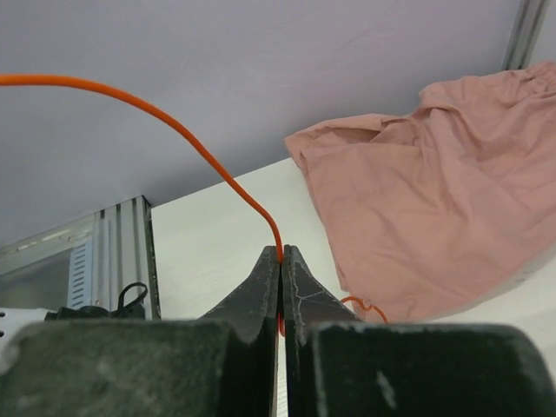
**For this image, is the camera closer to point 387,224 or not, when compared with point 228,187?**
yes

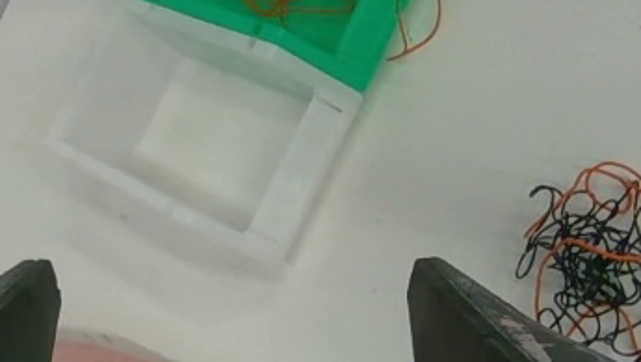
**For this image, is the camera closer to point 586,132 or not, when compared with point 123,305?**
yes

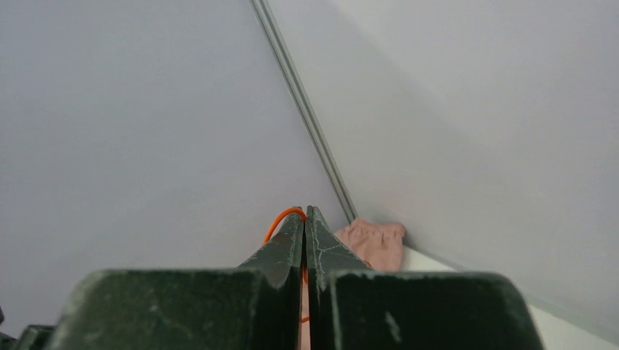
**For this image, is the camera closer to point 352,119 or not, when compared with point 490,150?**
no

